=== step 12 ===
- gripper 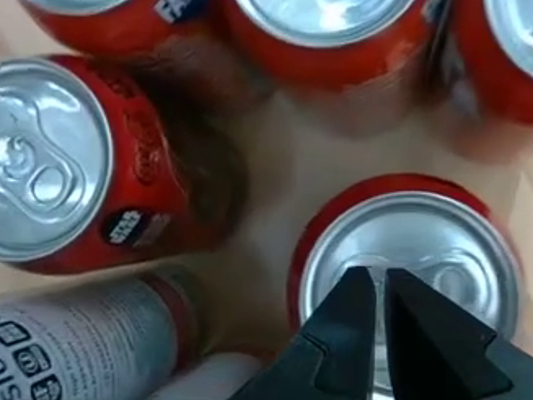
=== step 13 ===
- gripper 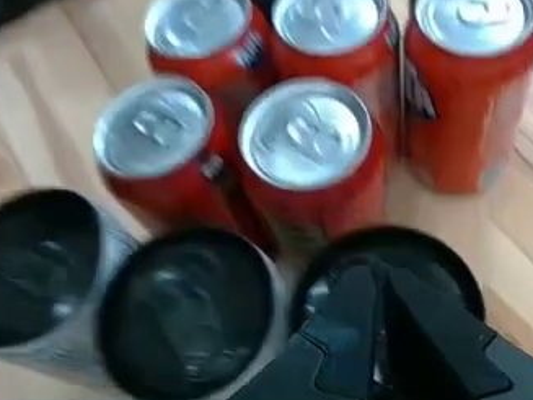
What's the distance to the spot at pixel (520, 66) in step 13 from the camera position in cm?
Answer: About 22.3 centimeters.
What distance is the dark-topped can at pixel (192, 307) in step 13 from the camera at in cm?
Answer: 15.9 centimeters.
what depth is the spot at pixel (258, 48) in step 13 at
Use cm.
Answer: Somewhere near 26.5 centimeters.
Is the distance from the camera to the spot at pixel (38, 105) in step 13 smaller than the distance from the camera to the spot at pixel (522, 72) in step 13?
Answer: No
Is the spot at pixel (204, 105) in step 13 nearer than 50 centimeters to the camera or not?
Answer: Yes
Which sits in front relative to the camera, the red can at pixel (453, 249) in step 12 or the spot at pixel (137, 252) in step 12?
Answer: The red can at pixel (453, 249) in step 12, by the look of it.
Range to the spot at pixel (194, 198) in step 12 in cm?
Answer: Somewhere near 18.7 centimeters.
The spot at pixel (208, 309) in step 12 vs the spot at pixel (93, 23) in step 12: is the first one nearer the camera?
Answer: No
